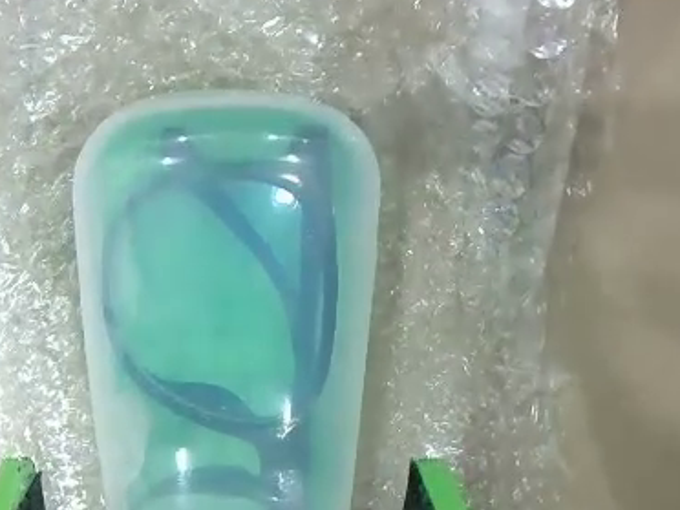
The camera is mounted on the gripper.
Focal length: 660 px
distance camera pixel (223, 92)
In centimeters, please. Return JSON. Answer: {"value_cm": 13.9}
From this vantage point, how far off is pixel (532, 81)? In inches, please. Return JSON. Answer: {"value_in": 5.5}
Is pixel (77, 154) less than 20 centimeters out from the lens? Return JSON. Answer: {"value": true}
